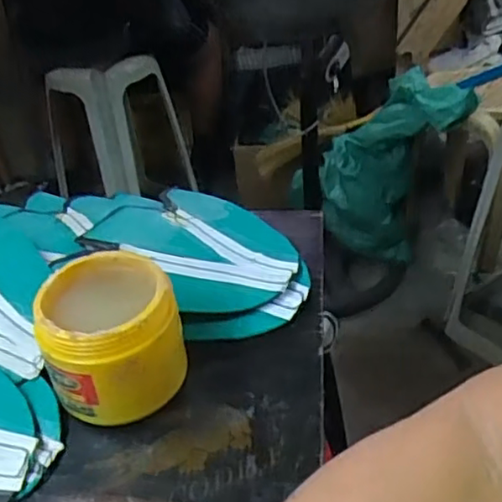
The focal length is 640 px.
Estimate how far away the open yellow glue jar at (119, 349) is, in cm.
44.1
